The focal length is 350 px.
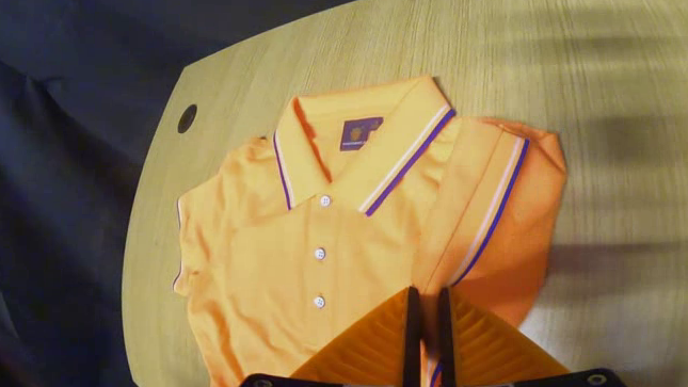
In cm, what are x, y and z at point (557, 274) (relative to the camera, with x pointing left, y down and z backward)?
(-12.0, 5.9, -16.7)

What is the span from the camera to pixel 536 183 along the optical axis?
0.557ft

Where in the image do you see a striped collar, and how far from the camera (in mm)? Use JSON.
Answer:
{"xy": [387, 147], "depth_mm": 242}

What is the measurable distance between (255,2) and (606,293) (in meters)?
0.492

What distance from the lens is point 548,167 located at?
17.3cm

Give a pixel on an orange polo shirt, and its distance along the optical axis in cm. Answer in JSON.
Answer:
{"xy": [291, 238], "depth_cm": 28.9}

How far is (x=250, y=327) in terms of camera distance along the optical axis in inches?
11.62

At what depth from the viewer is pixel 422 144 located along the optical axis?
23.1 cm

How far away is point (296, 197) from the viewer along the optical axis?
297mm

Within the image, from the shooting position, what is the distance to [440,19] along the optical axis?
0.269 metres

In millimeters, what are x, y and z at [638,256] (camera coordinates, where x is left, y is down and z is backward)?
(-162, 49, -139)

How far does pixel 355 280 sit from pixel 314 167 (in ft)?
0.371

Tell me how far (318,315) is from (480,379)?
0.621 ft

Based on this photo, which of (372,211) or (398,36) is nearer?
(372,211)

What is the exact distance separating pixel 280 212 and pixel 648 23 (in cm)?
36.1

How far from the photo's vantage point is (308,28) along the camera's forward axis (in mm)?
386

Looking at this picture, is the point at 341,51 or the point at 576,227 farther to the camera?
the point at 341,51

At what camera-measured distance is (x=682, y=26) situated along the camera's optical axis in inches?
5.14

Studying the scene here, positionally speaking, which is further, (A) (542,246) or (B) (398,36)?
(B) (398,36)
